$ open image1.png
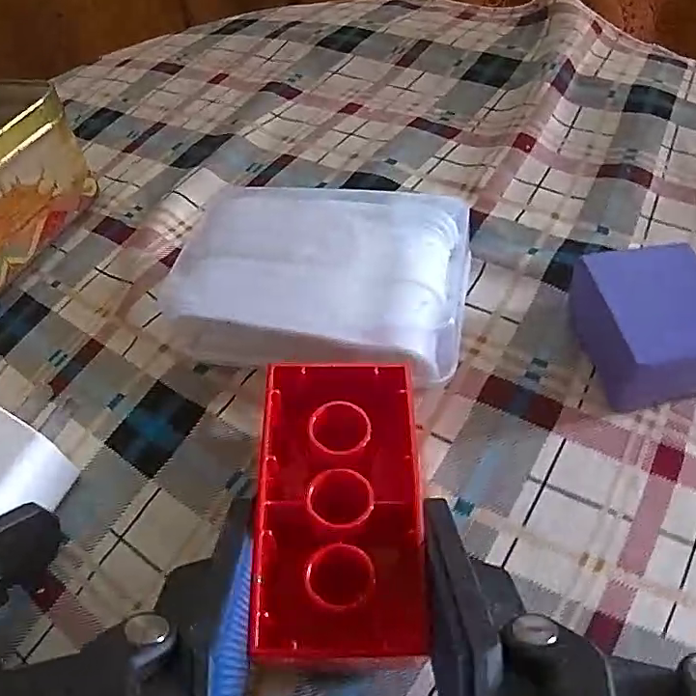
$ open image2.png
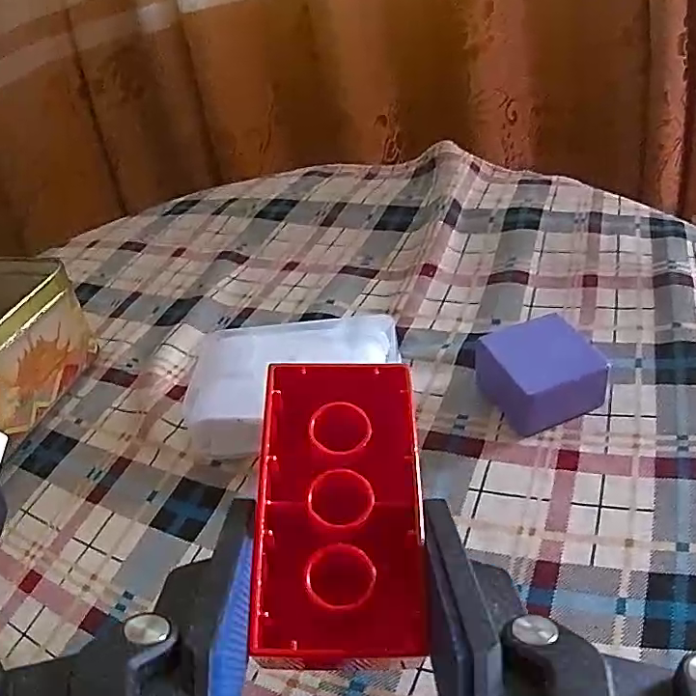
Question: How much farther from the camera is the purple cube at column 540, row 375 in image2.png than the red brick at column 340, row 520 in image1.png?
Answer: 3.3 inches.

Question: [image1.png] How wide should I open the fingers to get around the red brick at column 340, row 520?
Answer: 1.3 inches.

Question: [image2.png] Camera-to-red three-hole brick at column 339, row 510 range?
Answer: 4.4 inches.

